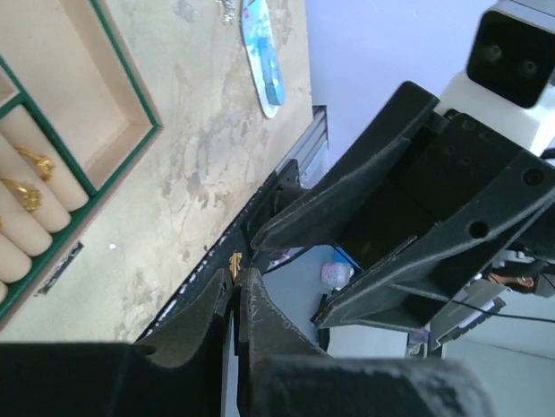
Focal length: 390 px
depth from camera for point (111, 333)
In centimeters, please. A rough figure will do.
32 centimeters
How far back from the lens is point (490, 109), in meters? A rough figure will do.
0.20 meters
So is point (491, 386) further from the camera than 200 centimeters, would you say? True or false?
True
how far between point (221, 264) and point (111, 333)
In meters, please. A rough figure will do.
0.18 meters
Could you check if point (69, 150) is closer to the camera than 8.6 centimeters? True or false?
False
